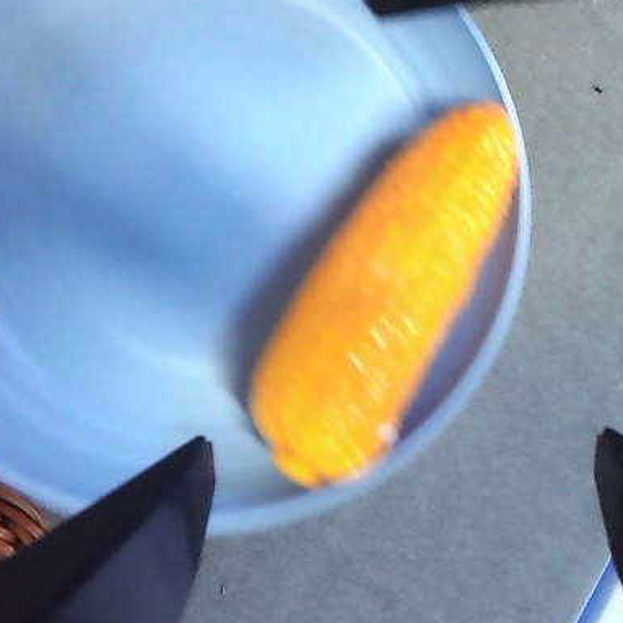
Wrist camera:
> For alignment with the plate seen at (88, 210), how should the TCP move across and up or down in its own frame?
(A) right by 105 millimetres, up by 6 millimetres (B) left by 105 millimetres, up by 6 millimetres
(B)
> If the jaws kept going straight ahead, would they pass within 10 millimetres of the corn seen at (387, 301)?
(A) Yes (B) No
(B)
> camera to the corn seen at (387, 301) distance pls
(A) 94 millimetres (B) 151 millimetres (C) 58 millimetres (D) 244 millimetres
(D)
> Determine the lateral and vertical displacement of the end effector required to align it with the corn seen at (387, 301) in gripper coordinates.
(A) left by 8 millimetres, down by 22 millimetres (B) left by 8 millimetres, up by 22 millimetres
(A)
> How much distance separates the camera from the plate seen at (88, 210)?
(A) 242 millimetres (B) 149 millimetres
(A)
